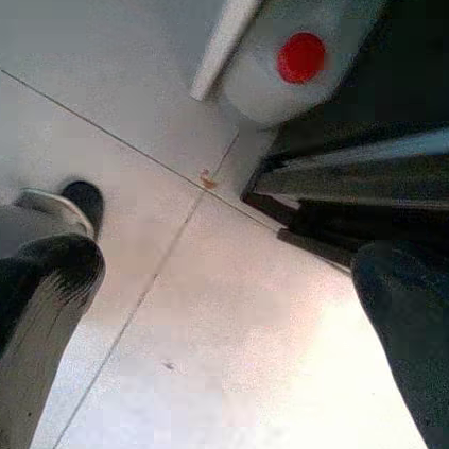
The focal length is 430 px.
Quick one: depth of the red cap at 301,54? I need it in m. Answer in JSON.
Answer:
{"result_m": 0.406}
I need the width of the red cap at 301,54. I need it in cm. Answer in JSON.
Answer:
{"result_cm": 4.5}
